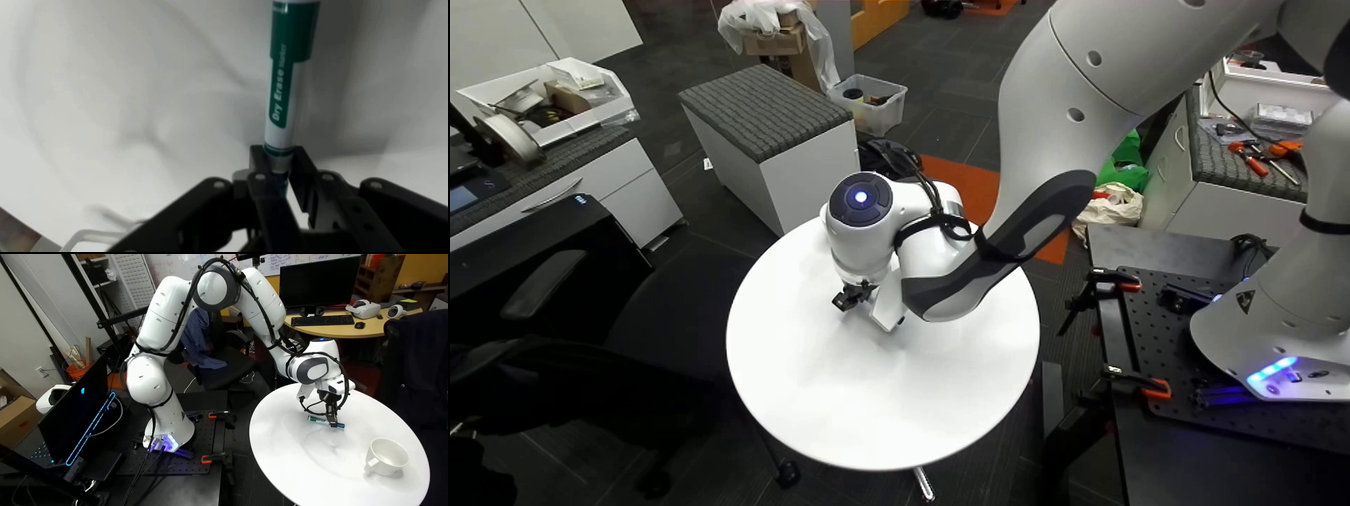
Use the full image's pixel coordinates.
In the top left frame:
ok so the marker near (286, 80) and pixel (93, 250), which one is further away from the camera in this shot It would be pixel (93, 250).
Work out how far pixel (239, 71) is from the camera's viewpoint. Somewhere near 6.3 in.
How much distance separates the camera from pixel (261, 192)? 4.5 in.
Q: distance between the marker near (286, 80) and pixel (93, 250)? Roughly 11.5 in in a straight line.
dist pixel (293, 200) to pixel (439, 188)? Straight line: 3.5 in.
